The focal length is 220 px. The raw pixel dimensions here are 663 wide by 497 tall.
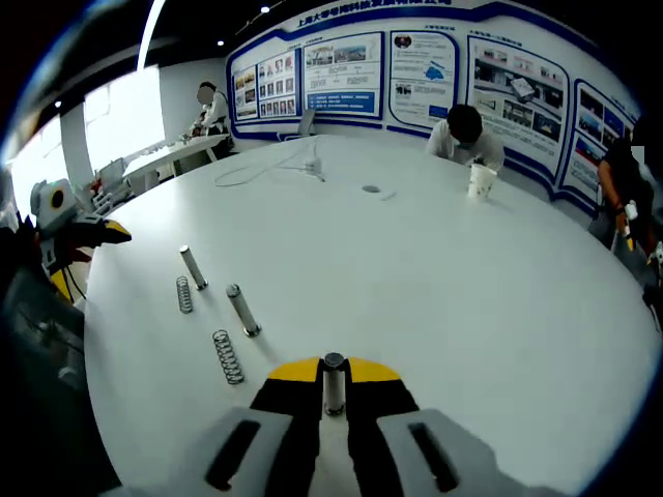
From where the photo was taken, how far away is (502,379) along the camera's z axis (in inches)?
5.26

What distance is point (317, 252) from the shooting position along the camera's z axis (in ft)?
0.917

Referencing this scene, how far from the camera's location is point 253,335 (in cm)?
18.3

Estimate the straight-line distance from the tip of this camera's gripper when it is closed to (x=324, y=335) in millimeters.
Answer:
64

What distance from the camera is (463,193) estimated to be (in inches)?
18.61

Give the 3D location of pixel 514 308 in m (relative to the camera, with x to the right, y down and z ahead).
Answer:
(0.222, 0.065, 0.197)

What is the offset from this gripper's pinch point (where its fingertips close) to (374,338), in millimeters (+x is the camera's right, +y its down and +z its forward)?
(31, 12, 59)

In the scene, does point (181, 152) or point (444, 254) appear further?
point (181, 152)

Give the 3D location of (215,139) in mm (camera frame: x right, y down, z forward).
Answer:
(-1218, -1192, 1752)

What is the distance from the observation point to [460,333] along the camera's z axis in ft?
0.594

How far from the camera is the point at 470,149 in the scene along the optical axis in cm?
101.1

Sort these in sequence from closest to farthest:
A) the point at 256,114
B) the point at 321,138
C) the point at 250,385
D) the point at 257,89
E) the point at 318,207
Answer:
the point at 250,385 → the point at 318,207 → the point at 321,138 → the point at 257,89 → the point at 256,114

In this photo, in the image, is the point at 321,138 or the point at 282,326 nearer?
the point at 282,326

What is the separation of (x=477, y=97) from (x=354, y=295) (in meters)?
2.077

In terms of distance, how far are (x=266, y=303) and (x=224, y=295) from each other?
0.178 feet

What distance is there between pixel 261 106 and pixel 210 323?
12.963 feet

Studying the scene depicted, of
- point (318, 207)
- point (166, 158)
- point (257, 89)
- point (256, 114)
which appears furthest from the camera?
point (256, 114)

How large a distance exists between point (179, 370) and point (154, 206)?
51.9 centimetres

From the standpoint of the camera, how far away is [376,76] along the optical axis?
1641 millimetres

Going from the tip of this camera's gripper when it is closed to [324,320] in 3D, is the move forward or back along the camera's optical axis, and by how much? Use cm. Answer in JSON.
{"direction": "forward", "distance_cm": 7.4}

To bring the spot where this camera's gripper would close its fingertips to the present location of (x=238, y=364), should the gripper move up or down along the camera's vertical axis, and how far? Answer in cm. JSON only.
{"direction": "down", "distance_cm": 3.3}

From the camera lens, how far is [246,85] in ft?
9.377

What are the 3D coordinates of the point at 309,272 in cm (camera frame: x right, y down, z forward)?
(-3.0, 2.0, 25.0)

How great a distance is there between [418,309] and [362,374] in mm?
144

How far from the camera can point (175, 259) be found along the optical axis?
0.875 ft

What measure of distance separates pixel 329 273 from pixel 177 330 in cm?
18.6

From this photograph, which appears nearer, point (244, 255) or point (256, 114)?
point (244, 255)
